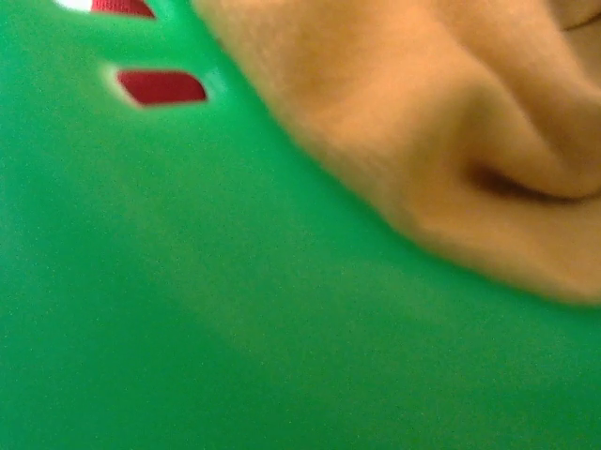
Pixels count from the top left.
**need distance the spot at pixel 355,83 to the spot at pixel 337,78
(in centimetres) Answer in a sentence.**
The distance separating the spot at pixel 355,83 and the spot at pixel 337,78 is roughly 0.5 centimeters.

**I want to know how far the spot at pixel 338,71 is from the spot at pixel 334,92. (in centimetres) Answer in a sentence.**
The 3D distance between the spot at pixel 338,71 and the spot at pixel 334,92 comes to 0.6 centimeters.

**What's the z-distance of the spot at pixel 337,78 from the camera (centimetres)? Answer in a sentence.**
Looking through the camera, the spot at pixel 337,78 is about 9.4 centimeters away.

